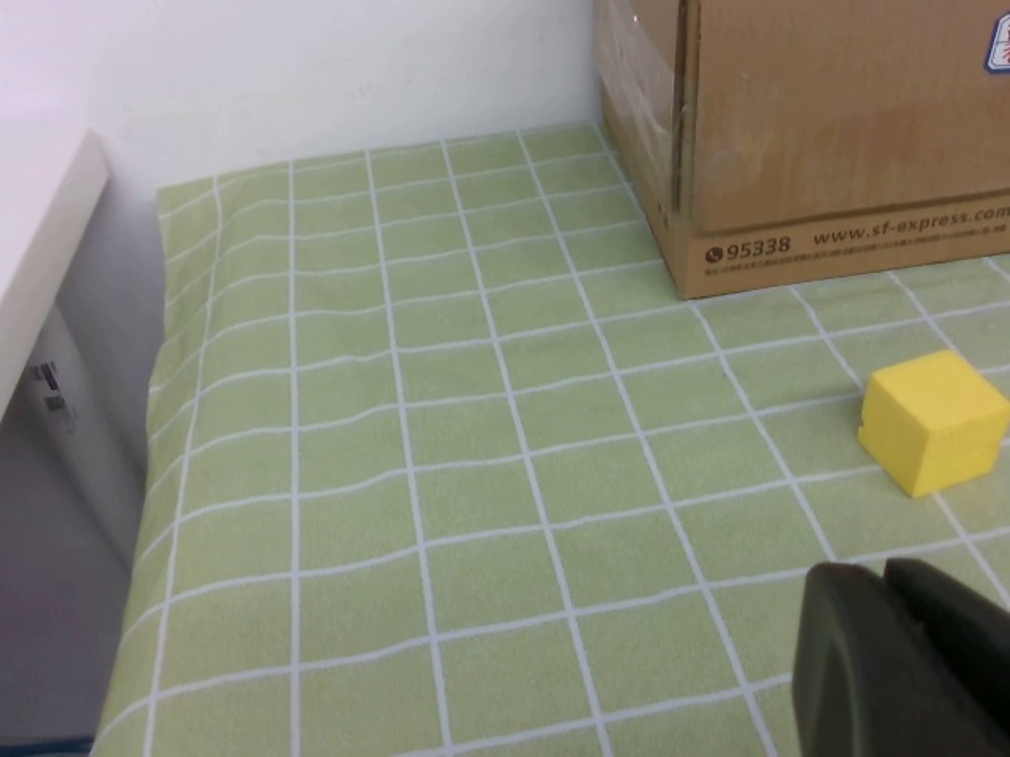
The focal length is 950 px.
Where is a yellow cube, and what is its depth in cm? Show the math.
Location: (935, 417)
Endpoints: (881, 370), (984, 473)
Size in pixels = sqrt((984 - 881)^2 + (473 - 370)^2) = 146 px
Actual size: about 5.4 cm
Distance from the camera = focal length * actual size / size in pixels = 950 * 5.4 / 146 = 35.1 cm
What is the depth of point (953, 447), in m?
0.348
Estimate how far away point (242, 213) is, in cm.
56.3
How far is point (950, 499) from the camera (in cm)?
36.1
